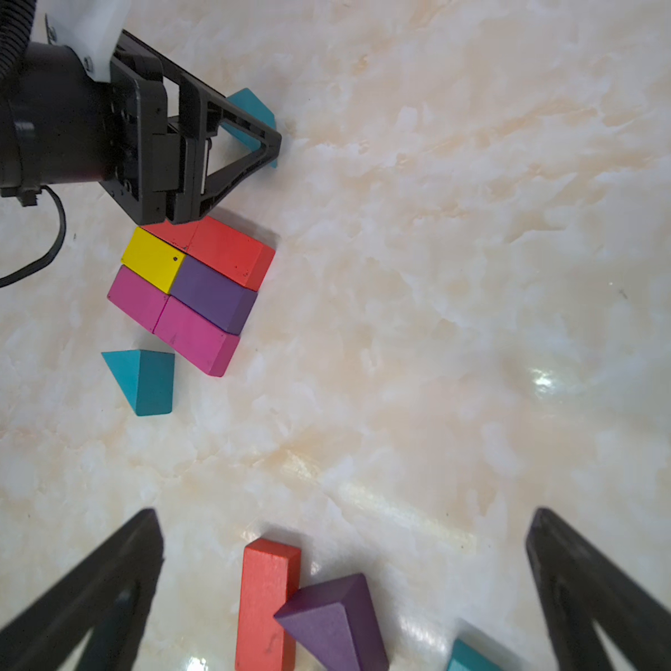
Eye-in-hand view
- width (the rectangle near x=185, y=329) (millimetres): 28
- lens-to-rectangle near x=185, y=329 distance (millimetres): 257
